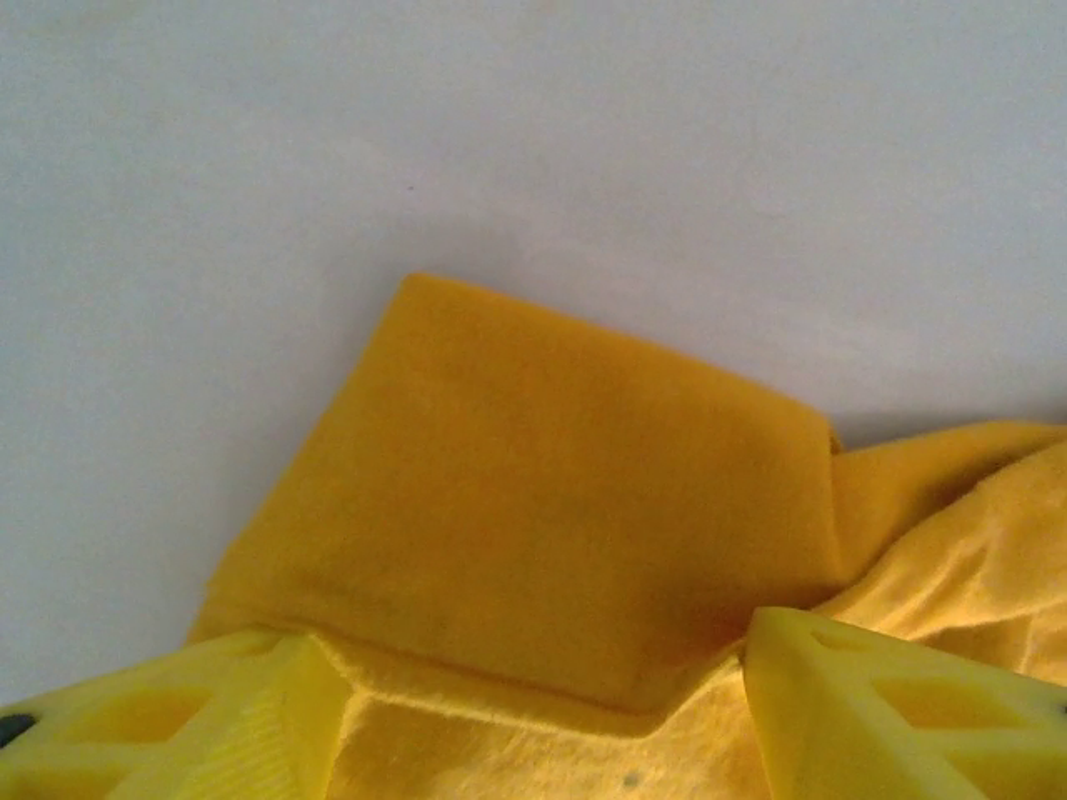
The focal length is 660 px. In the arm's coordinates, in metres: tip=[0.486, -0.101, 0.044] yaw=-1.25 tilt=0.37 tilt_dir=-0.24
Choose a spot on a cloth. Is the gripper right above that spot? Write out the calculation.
Cloth: pixel (536, 520)
Going straight down, the gripper lands at: (543, 639)
Gap right in the image ≈ 0.000 m
Gap up in the image ≈ 0.017 m
Image right, in the arm's axes = (cos(yaw), sin(yaw)) = (cos(-1.25), sin(-1.25)) = (0.315, -0.949)
Image up, in the arm's axes = (-sin(yaw), cos(yaw)) = (0.949, 0.315)
Move = gap right × image right + gap up × image up = 0.000 × (0.315, -0.949) + 0.017 × (0.949, 0.315) = (0.016, 0.005) m
Goal = tip + move = (0.486, -0.101) + (0.016, 0.005) = (0.502, -0.096) m
Length of the move = √(0.016² + 0.005²) = 0.017 m
Lined up (within 0.02 m)? 0.017 < 0.02, so yes
